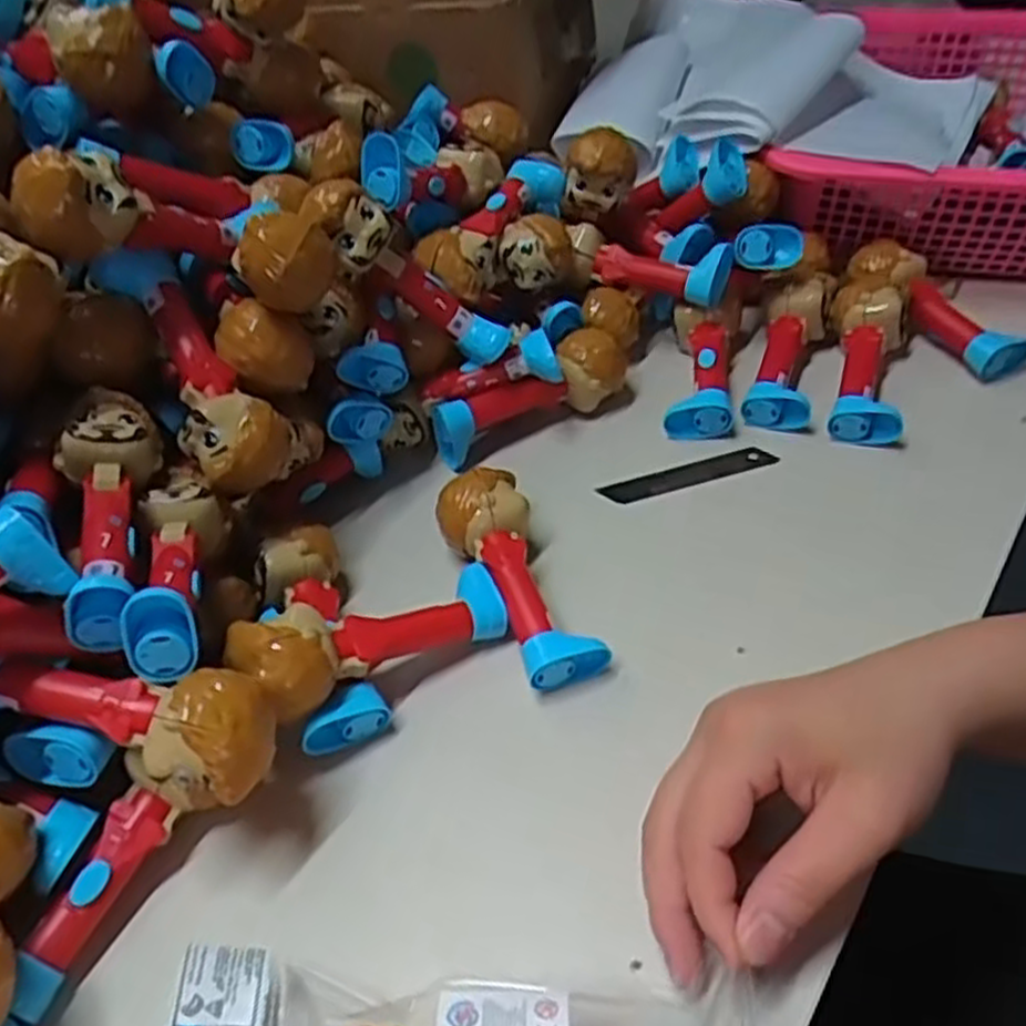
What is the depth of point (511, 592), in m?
0.40
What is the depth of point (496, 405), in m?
0.50
